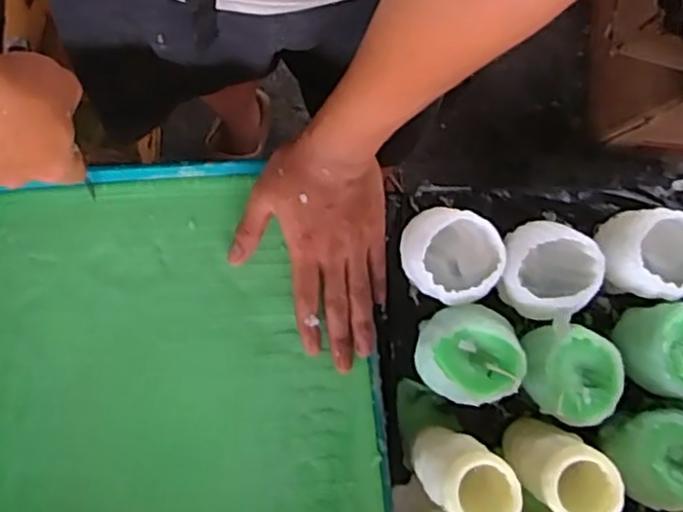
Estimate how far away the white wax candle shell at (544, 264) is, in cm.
55.3
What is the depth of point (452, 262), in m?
0.520
